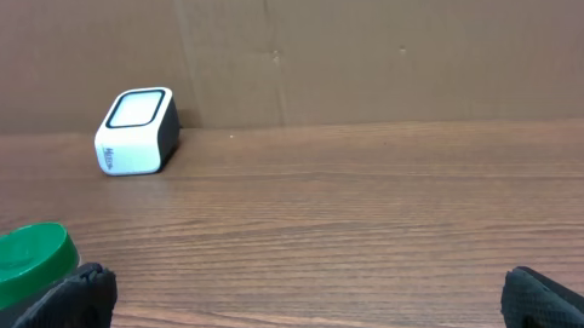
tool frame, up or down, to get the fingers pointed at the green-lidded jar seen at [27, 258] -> Shift down.
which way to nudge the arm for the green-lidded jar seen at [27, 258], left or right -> Hmm, left.
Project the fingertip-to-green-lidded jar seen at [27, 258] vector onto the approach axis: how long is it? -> About 0.142 metres, forward only.
